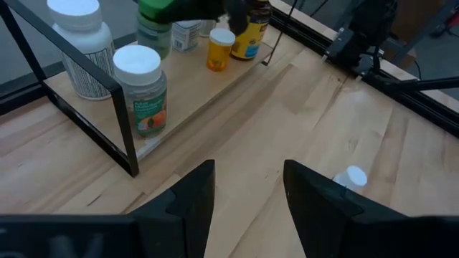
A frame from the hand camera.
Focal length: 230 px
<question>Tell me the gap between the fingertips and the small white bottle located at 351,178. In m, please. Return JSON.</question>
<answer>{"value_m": 0.298}</answer>
